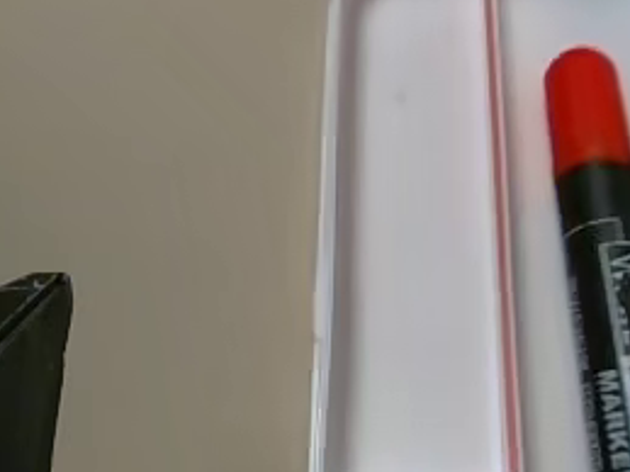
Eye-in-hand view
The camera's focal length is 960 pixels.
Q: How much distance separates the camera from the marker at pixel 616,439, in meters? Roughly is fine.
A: 0.18
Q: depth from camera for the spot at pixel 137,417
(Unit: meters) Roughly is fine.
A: 0.20
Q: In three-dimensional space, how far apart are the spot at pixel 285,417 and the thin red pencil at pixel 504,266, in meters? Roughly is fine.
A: 0.06
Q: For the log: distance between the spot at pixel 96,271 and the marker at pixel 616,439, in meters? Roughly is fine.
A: 0.11
